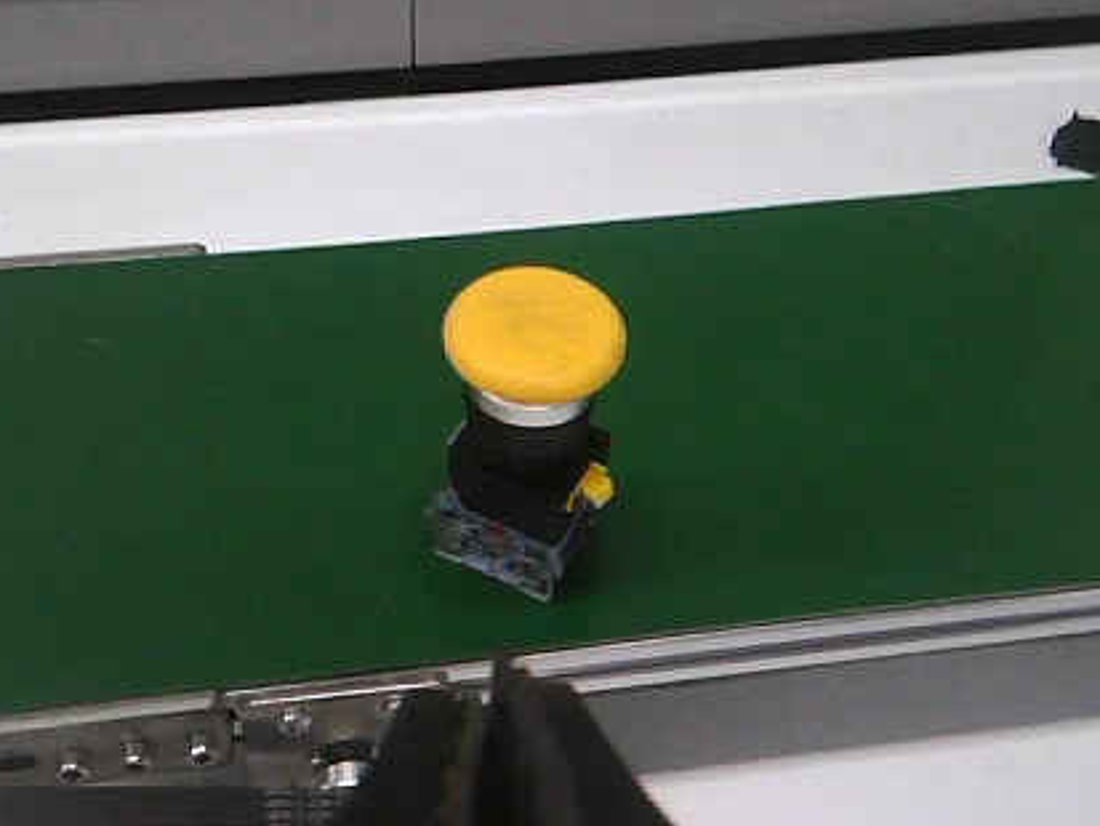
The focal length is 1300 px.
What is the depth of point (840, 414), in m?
0.357
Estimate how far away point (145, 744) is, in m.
0.297
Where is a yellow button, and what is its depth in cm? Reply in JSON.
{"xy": [531, 331], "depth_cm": 26.6}
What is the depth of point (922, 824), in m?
0.356
